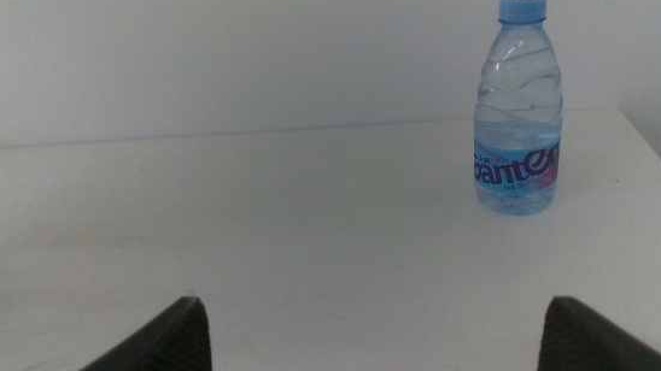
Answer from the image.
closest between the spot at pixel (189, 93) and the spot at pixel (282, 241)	The spot at pixel (282, 241).
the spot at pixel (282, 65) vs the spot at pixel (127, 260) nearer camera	The spot at pixel (127, 260).
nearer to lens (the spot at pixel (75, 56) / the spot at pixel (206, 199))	The spot at pixel (206, 199).
